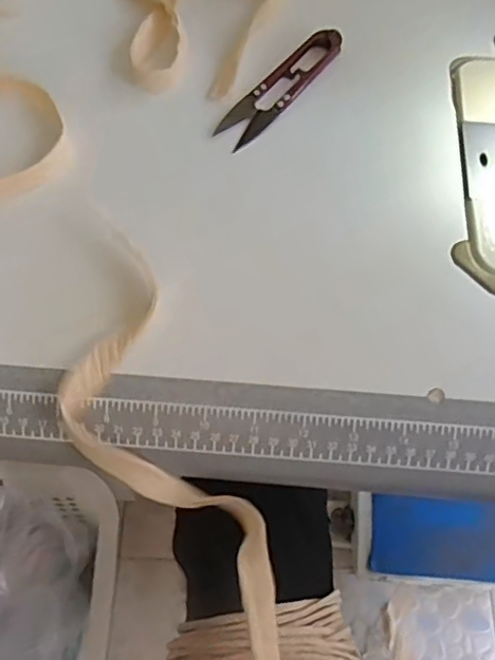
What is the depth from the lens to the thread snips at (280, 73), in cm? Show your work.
Edges: (215, 136), (333, 29)
Physical size parallel to the image plane: about 10.4 cm
Size in the image = sqrt((333 - 215)^2 + (136 - 29)^2) = 159 px
Focal length: about 610 px
Depth = focal length * physical size / size in the image = 610 * 10.4 / 159 = 39.9 cm
